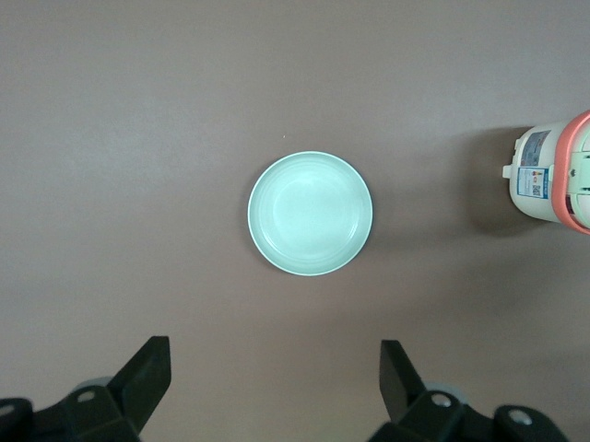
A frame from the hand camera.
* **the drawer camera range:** no drawer in view
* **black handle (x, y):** no black handle visible
* **pixel [558, 305] depth value:** 0.582 m
